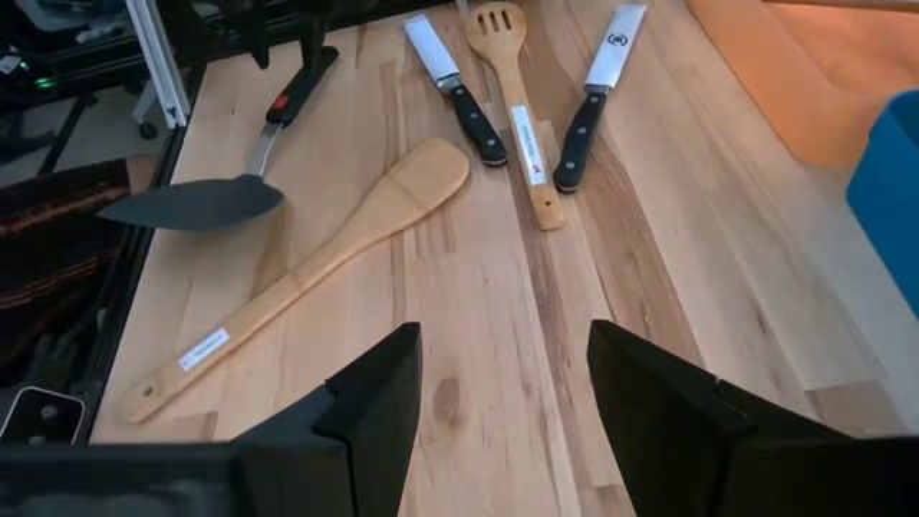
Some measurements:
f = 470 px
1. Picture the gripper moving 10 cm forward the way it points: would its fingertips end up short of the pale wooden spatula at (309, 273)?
Yes
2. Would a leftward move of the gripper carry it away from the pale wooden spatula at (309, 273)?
No
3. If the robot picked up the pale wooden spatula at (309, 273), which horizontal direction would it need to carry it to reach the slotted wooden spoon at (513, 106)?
Right
